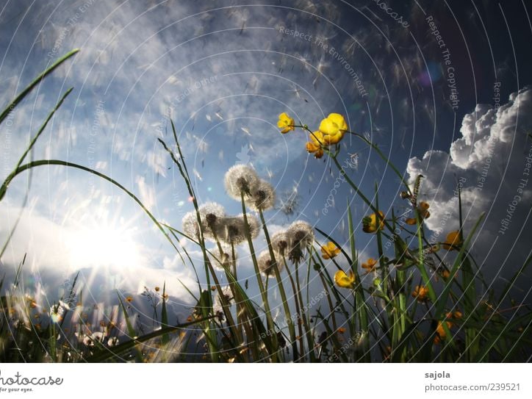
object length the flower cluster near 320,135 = 2.4 inches.
